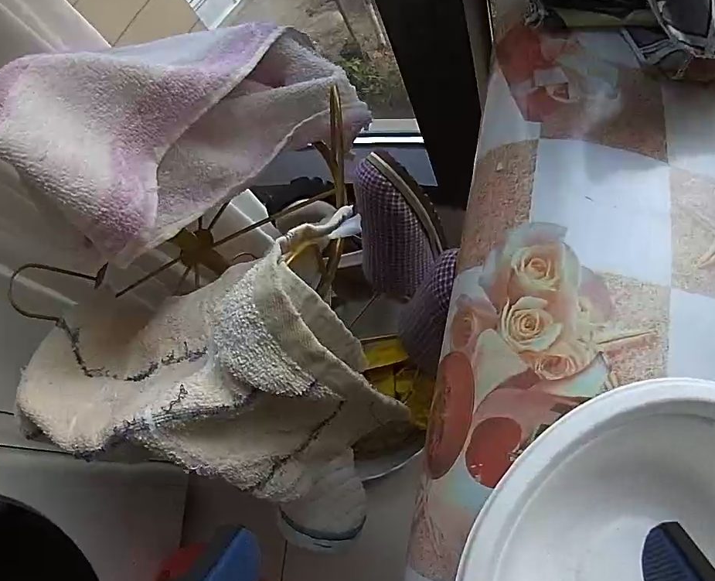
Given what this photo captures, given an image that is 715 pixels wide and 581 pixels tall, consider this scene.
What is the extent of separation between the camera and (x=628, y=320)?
171 mm

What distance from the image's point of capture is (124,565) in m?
0.559

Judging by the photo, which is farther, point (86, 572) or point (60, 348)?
point (86, 572)

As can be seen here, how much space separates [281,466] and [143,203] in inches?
7.52

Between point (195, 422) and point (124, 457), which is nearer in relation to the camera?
point (195, 422)

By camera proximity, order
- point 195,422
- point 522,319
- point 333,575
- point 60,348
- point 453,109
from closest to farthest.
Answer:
point 522,319
point 195,422
point 60,348
point 453,109
point 333,575

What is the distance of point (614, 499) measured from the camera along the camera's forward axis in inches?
5.51

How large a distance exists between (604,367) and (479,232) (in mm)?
81

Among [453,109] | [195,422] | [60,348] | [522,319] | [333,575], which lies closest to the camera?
[522,319]

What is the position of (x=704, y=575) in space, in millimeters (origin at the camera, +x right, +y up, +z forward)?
(66, -53, 61)

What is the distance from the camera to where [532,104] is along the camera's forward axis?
0.225m

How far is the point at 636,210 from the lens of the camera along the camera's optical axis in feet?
0.618

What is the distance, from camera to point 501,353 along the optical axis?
0.181 metres

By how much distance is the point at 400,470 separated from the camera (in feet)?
2.233

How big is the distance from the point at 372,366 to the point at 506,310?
428mm

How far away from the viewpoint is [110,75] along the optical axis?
0.243m

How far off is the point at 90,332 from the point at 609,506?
36.8 cm

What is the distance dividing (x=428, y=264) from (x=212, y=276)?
237 mm

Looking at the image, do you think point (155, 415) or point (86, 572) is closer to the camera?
point (155, 415)

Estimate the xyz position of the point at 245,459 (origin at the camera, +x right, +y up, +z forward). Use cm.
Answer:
(-7.1, -9.9, 27.1)

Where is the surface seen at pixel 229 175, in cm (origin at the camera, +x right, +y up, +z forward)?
(-9.5, 8.7, 33.6)

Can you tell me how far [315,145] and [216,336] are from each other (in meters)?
0.177

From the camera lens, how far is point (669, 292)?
0.171 meters
